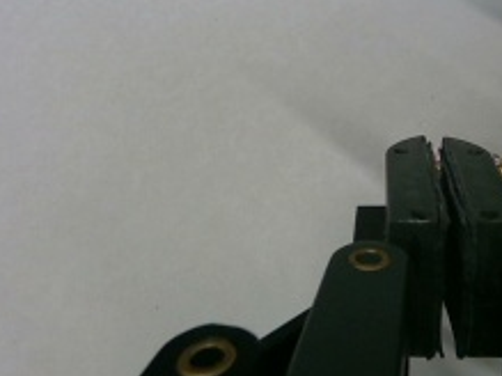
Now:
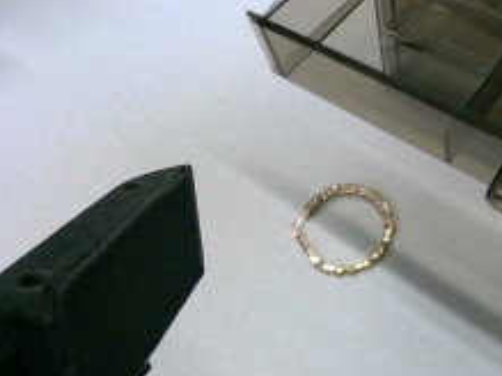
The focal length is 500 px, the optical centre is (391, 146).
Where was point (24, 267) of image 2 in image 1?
on the gripper
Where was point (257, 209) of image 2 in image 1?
[319, 176]
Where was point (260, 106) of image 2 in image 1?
[331, 12]
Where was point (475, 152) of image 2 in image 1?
moved
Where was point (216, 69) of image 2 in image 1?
out of view
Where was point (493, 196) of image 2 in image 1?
moved
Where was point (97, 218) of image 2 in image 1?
on the gripper
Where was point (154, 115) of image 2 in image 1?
[170, 11]
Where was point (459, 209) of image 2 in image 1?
out of view
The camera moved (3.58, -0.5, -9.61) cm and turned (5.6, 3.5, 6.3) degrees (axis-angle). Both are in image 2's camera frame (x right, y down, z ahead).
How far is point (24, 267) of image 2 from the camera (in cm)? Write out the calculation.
In image 1: it moves with the camera, so can't triangulate
Estimated depth ≈ 5.9 cm
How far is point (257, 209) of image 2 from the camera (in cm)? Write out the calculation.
In image 1: (319, 176)
Lens distortion: small
Corrected for the turn = (319, 176) rotated by (-5.6, -3.5, -6.3) degrees = (293, 236)
Parallax in x = 293 - 257 = 36 px
Pixels from centre = 293 - 391 = -98 px
Depth = (focal length × move right - pixels from centre × move ahead) / parallax = (500 × 3.58 - (-98) × (-9.61)) / 36 = (1790 - 941.78) / 36 = 848.22 / 36 = 23.6 cm
